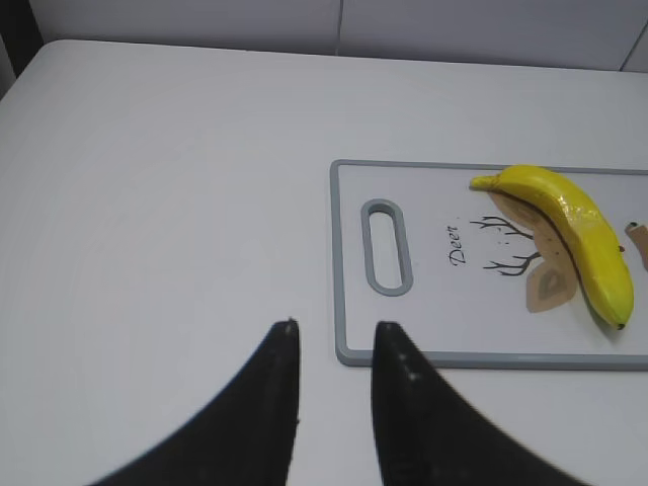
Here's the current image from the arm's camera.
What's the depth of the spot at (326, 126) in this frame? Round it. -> It's 57 cm away.
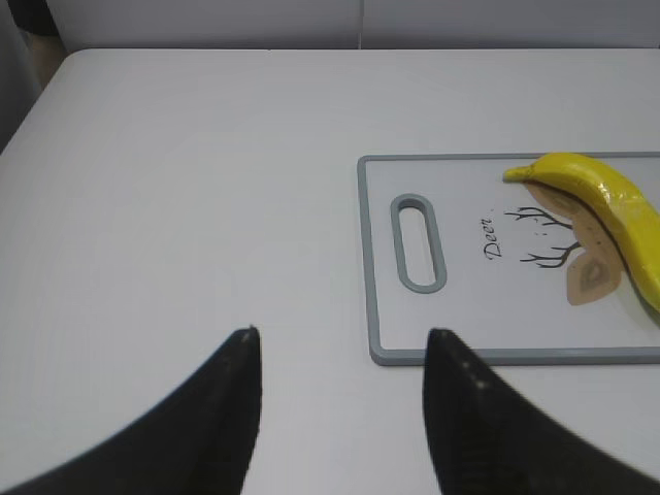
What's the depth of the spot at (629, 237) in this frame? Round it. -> It's 41 cm away.
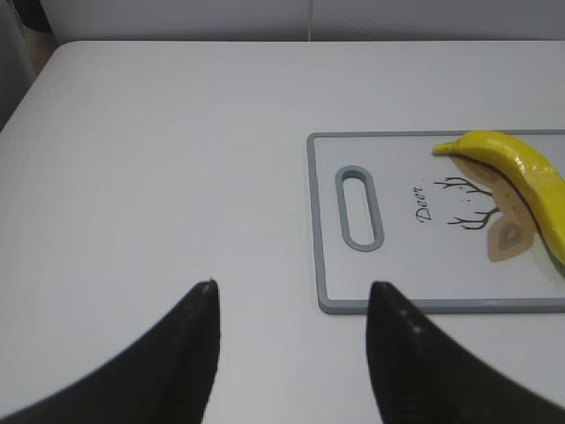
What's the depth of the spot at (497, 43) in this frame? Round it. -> It's 66 cm away.
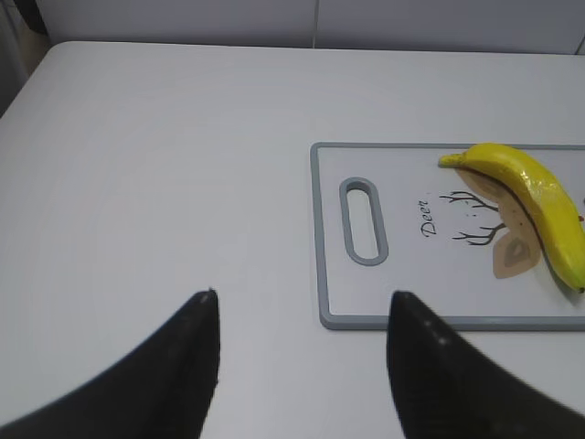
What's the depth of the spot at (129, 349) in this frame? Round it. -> It's 36 cm away.
